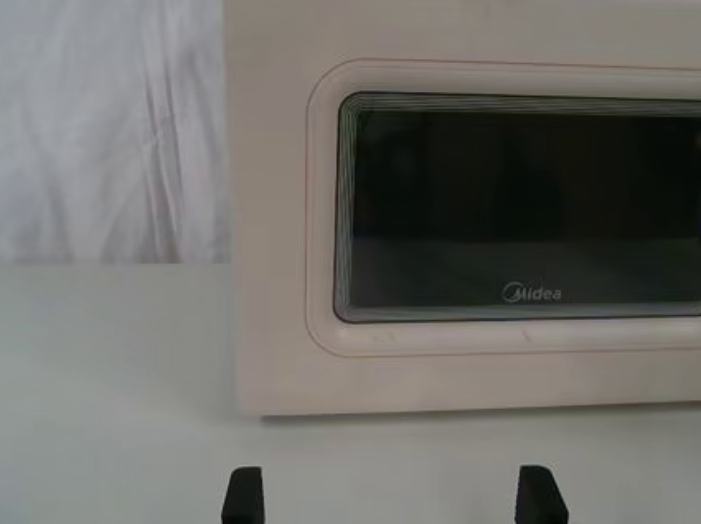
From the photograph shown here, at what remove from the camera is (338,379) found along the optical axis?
14.69 inches

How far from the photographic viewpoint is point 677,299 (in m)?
0.385

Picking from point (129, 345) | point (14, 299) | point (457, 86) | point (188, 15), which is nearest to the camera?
point (457, 86)

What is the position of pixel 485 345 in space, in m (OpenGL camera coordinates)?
(0.078, -0.048, -0.375)

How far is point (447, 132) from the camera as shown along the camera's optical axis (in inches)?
12.98

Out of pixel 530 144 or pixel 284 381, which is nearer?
pixel 530 144

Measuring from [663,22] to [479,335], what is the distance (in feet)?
0.613

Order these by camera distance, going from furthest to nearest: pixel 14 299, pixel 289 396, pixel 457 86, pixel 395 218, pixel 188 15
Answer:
pixel 188 15, pixel 14 299, pixel 289 396, pixel 395 218, pixel 457 86

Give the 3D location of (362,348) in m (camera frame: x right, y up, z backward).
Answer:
(0.006, -0.049, -0.367)

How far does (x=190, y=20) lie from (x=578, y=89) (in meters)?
0.424

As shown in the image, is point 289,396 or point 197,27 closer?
point 289,396

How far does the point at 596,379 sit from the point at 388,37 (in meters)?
0.236

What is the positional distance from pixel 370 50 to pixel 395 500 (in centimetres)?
22.7

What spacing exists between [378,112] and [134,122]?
40.4cm

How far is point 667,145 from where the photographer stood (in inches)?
13.64

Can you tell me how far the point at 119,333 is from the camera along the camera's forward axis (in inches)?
19.82

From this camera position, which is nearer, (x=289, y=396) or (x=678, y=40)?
(x=678, y=40)

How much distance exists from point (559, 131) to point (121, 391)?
0.317m

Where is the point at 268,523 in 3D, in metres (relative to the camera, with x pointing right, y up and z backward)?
(-0.041, -0.130, -0.324)

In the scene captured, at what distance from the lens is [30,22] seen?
0.609m

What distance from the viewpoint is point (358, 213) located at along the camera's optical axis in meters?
0.341

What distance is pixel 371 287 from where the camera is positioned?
1.176ft

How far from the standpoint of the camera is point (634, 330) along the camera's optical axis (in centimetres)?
38.5
